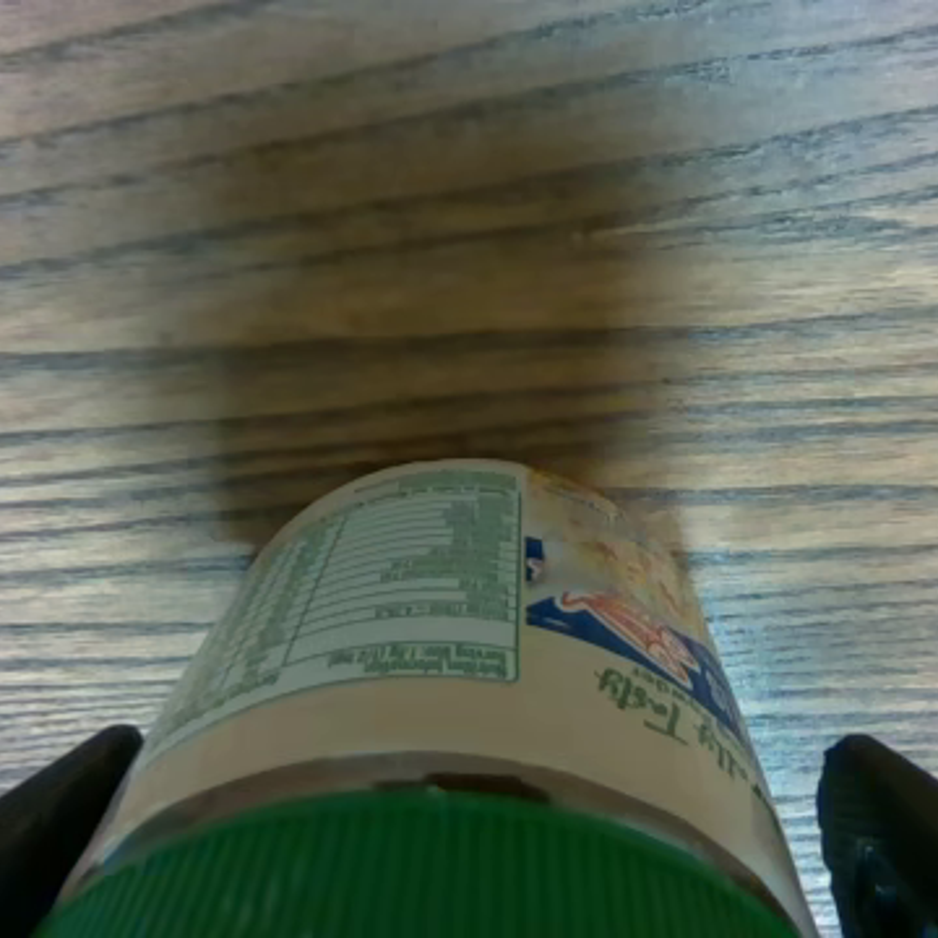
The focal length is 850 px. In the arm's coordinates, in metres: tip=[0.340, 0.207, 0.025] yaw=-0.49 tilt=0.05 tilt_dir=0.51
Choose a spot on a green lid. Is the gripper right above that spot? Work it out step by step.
Green lid: at (373, 863)
Where the gripper would land: (508, 626)
Error right in the image ≈ -0.009 m
Error up in the image ≈ 0.023 m (measured in the arm's xy plane; from this camera angle, the point appears below the landing spot)
Image right, in the arm's axes = (cos(yaw), sin(yaw)) = (cos(-0.49), sin(-0.49)) = (0.882, -0.471)
Image up, in the arm's axes = (-sin(yaw), cos(yaw)) = (0.471, 0.882)
Move = error right × image right + error up × image up = -0.009 × (0.882, -0.471) + 0.023 × (0.471, 0.882) = (0.003, 0.025) m
Goal = tip + move = (0.340, 0.207) + (0.003, 0.025) = (0.343, 0.232) m
Distance to move = √(0.003² + 0.025²) = 0.025 m
Lined up (within 0.02 m)? 0.025 ≥ 0.02, so no
